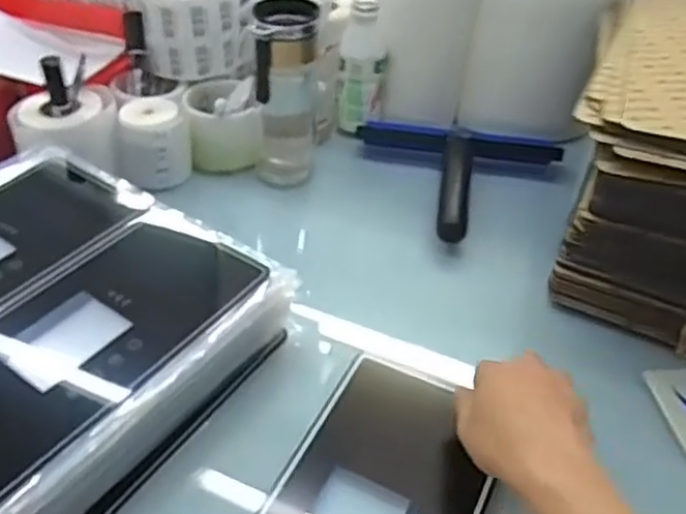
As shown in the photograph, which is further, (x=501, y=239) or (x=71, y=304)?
(x=501, y=239)

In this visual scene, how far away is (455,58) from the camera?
32.77 inches

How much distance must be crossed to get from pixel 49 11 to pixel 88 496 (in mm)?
765

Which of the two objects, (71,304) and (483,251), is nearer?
(71,304)

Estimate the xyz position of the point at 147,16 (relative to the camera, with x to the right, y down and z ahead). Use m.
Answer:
(-0.212, -0.261, 0.767)

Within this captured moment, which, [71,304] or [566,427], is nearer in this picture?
[566,427]

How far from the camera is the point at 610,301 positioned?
628 mm

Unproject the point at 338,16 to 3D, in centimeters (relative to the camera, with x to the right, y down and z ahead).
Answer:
(-0.6, -27.5, 82.6)

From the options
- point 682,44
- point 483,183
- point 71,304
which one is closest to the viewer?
point 71,304

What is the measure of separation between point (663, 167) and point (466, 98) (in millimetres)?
361

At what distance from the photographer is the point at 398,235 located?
88.1 cm

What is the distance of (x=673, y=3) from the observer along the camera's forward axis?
0.699 m

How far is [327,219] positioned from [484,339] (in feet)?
0.787

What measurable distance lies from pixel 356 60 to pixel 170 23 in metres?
0.204

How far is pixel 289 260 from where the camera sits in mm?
846

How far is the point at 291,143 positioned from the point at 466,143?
0.178m

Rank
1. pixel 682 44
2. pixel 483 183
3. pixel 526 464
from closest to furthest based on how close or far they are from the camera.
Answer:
pixel 526 464, pixel 682 44, pixel 483 183

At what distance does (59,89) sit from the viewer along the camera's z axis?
685 mm

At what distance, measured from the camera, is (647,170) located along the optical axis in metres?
0.527

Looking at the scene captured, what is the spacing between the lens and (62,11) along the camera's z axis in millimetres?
968

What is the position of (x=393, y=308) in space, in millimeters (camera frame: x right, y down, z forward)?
(61, 64, 901)

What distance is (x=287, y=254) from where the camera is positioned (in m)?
0.840

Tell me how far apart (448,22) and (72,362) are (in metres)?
0.554
